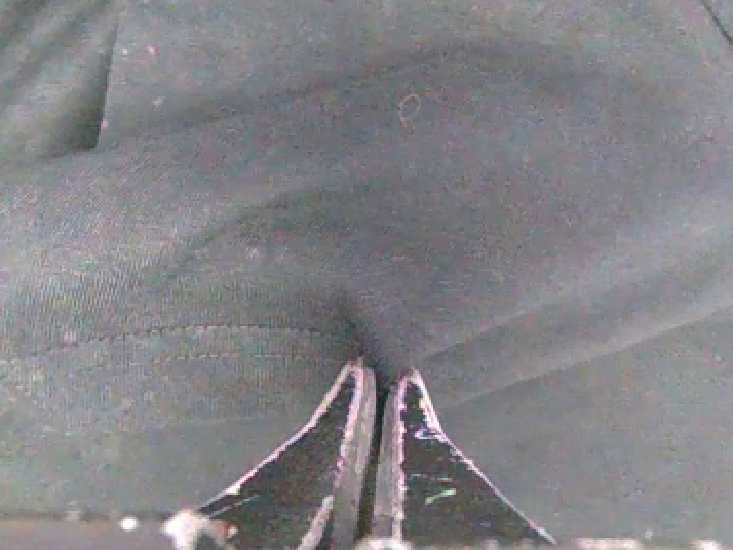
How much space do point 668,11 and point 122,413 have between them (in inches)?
6.36

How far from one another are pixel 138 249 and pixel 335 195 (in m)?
0.044

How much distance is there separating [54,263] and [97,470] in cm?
7.9

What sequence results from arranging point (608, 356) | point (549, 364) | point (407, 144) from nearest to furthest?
point (407, 144)
point (549, 364)
point (608, 356)

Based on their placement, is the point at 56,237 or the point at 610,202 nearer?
the point at 56,237

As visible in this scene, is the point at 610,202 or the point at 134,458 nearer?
the point at 610,202

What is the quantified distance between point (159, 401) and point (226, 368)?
0.017m

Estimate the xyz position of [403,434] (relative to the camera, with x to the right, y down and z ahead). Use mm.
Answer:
(5, 21, 106)

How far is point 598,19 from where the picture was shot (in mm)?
193

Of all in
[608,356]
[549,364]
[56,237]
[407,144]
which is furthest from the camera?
[608,356]

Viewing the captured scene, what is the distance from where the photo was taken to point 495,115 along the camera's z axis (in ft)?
0.627

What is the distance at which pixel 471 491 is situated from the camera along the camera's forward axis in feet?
0.285

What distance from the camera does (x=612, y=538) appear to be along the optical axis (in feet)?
0.850

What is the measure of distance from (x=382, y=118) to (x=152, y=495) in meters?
0.122

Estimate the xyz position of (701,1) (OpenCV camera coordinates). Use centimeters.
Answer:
(8.5, -6.9, 19.8)

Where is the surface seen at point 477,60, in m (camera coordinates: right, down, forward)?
(0.027, -0.051, 0.190)

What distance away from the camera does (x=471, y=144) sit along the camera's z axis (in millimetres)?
190

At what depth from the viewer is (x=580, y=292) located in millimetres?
203

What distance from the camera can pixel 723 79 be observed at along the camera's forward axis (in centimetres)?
20.3

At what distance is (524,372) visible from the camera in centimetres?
21.3

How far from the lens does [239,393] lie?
0.182m

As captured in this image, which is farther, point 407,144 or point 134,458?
point 134,458
